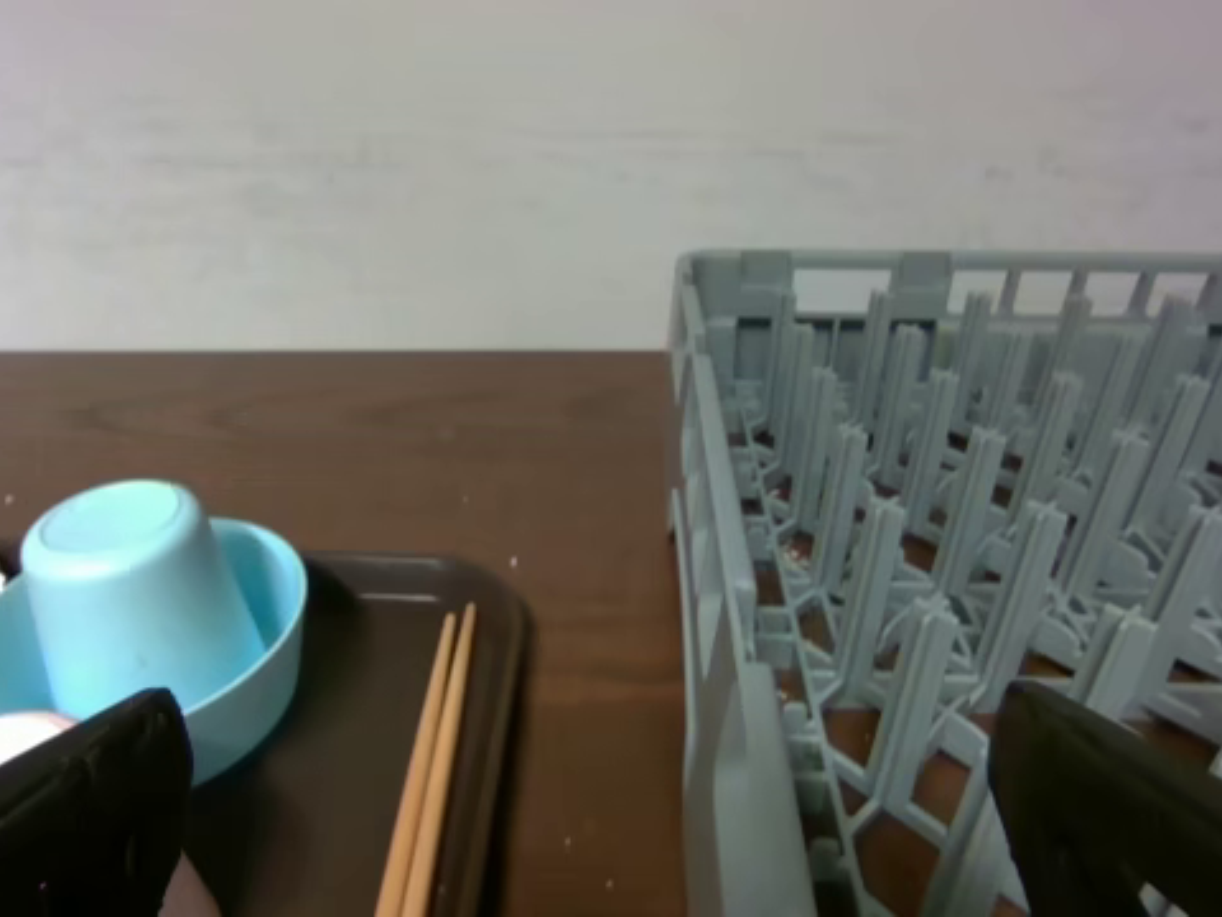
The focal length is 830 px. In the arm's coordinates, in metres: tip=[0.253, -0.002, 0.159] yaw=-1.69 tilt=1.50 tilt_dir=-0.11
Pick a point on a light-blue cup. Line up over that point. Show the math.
Light-blue cup: pixel (146, 625)
Going straight down, the gripper lands: below the picture
Gap right in the picture ≈ -0.143 m
Gap up in the picture ≈ 0.139 m
Picture right, in the arm's axes = (cos(yaw), sin(yaw)) = (cos(-1.69), sin(-1.69)) = (-0.119, -0.993)
Picture up, in the arm's axes = (-sin(yaw), cos(yaw)) = (0.993, -0.119)
Move = gap right × picture right + gap up × picture up = -0.143 × (-0.119, -0.993) + 0.139 × (0.993, -0.119) = (0.155, 0.125) m
New position = tip + move = (0.253, -0.002) + (0.155, 0.125) = (0.408, 0.123) m
Length of the move = √(0.155² + 0.125²) = 0.199 m
Already lined up (within 0.02 m)? 0.199 ≥ 0.02, so no
